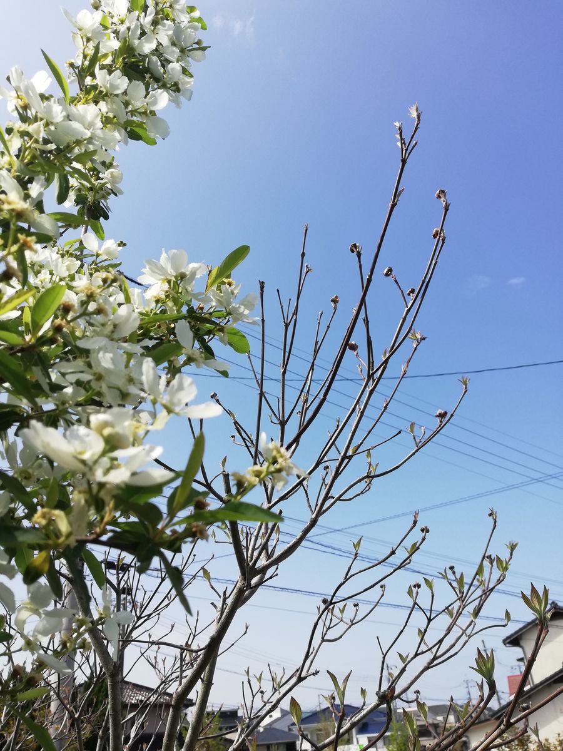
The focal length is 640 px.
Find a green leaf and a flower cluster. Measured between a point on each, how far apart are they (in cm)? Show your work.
Green leaf: at (236, 514), depth ≈ 34.2 cm
Flower cluster: at (269, 468), depth ≈ 37.9 cm
Gap in the image plane ≈ 2.6 cm
Depth gap = 37.9 − 34.2 = 3.7 cm
Straight-line distance = √(gap in the image plane² + depth gap²) = √(2.6² + 3.7²) = 4.5 cm
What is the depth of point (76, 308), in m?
0.453
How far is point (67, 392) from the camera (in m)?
0.425
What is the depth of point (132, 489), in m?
0.330
